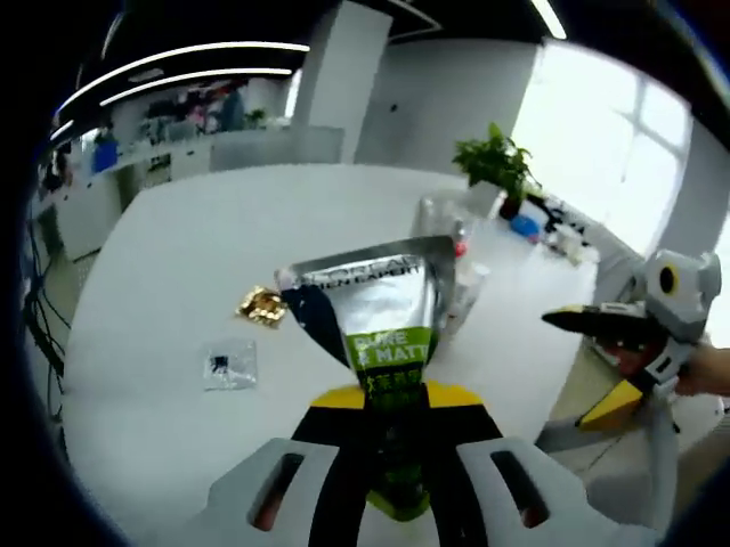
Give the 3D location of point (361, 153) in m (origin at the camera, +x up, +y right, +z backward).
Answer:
(1.864, -0.411, -3.192)

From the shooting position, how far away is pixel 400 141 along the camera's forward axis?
2.729 metres

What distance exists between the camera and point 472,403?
8.0 centimetres

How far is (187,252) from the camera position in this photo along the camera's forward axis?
331 mm

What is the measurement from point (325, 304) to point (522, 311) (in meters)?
0.451

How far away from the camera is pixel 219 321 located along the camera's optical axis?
252 mm

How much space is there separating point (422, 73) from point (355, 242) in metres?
3.044

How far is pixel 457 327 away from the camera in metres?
0.283

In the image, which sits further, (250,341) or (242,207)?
(242,207)

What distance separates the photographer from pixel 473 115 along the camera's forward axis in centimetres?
202.7

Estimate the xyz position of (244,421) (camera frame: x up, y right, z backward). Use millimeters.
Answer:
(-135, -139, -173)

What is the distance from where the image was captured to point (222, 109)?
220.6 cm

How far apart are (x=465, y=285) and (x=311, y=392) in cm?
18.8

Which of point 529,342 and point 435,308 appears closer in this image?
point 435,308

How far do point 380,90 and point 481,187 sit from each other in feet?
9.547

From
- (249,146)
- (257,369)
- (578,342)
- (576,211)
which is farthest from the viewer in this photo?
(576,211)

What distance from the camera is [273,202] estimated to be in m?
0.561

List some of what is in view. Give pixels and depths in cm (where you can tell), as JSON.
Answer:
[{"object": "gold sachet", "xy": [261, 304], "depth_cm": 29.4}, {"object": "clear packet", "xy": [224, 365]}, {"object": "white table", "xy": [172, 239]}]
